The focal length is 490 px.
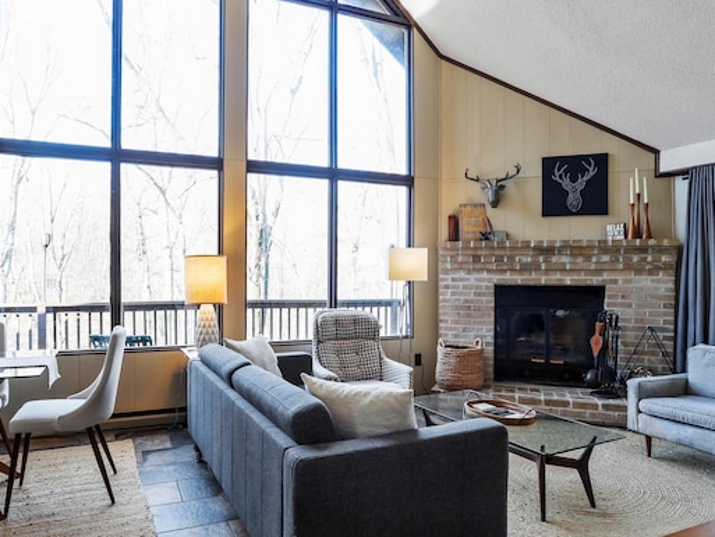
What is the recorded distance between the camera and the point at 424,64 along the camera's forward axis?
533cm

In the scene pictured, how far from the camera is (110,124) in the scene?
13.2 ft

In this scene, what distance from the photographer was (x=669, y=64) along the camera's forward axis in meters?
3.94

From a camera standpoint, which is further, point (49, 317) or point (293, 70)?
point (293, 70)

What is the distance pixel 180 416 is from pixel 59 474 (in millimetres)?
1197

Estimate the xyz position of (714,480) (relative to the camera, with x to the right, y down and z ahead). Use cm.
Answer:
(225, 134, 328)

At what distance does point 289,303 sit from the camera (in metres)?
4.81

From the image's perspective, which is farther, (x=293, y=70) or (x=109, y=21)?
(x=293, y=70)

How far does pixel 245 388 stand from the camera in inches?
91.5

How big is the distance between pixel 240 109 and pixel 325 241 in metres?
1.51

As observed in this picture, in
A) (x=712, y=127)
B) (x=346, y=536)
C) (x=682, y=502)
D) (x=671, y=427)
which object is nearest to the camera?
(x=346, y=536)

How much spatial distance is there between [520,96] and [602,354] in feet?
8.71

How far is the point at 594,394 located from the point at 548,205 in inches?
72.0

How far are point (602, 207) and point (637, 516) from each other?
10.0ft

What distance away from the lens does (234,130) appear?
444 centimetres

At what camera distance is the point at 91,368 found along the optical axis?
3.88 metres

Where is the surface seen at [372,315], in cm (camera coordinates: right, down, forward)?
(14, 45, 472)

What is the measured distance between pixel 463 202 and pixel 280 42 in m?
2.48

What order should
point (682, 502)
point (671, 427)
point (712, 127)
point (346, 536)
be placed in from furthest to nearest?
point (712, 127)
point (671, 427)
point (682, 502)
point (346, 536)

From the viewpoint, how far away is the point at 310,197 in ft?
16.0

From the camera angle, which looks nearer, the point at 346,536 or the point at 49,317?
the point at 346,536

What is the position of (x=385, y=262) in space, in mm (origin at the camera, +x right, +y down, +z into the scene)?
(288, -61, 5256)

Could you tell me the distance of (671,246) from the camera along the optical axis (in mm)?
4662
